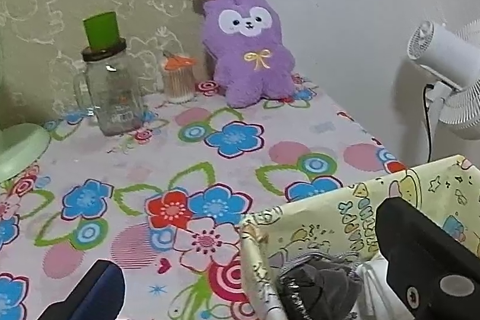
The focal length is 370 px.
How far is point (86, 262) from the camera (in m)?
0.33
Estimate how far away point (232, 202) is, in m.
0.40
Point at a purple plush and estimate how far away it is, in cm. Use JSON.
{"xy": [241, 24], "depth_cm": 56.4}
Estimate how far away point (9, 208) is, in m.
0.40
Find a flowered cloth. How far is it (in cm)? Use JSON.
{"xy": [155, 201], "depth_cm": 40.4}
